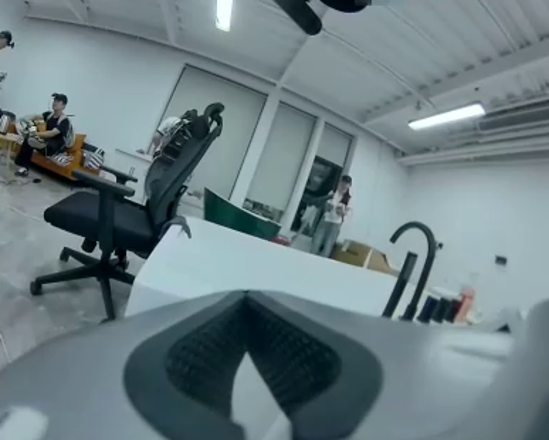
Q: Pixel column 359, row 196: less than 6.2m from camera?
A: yep
Q: Pixel column 344, row 85: less than 1m from camera?
A: nope
Q: Pixel column 250, row 73: less than 1.5m from camera?
A: nope
Q: Pixel column 179, row 37: less than 1m from camera?
A: nope
